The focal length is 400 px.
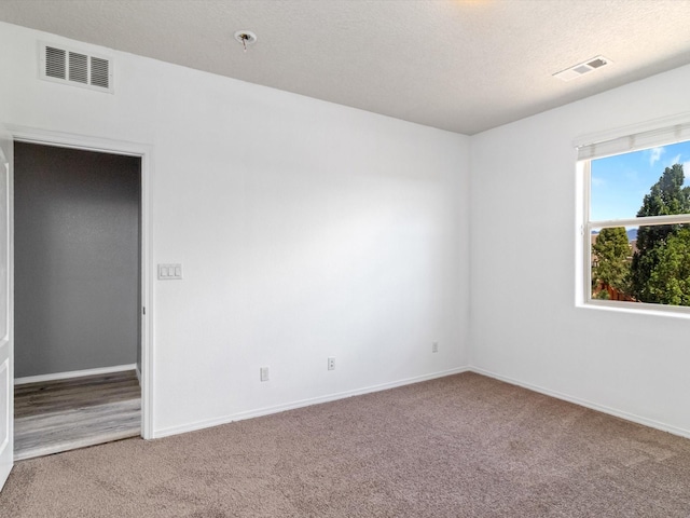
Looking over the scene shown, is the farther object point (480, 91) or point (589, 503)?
point (480, 91)

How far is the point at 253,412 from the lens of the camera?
3230 mm

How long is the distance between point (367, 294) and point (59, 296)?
3.36 m

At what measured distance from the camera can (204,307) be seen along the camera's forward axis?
3.04 meters

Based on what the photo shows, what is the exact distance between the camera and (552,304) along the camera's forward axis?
150 inches

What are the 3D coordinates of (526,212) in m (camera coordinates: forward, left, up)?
(4.02, -1.84, 0.47)

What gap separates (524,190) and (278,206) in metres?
2.50

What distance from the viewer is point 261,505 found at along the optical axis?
208cm

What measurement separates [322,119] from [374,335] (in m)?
2.10

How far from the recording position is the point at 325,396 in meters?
3.59

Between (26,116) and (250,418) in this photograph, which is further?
(250,418)

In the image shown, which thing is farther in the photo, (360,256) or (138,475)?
(360,256)

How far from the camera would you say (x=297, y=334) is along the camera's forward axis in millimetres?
3461

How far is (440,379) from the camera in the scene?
14.1 ft

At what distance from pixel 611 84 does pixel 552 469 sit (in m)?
2.95

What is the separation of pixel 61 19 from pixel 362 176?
8.06 ft

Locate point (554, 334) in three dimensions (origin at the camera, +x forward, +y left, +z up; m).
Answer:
(3.78, -1.99, -0.71)

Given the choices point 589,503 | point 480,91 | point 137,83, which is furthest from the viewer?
point 480,91

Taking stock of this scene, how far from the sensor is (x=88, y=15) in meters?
2.33

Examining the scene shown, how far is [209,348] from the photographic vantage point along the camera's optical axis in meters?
3.05

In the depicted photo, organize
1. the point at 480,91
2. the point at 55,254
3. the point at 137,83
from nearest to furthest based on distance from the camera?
the point at 137,83, the point at 480,91, the point at 55,254

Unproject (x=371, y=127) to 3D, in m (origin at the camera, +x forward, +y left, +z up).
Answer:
(3.89, -0.26, 1.28)

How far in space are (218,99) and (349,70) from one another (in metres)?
1.05
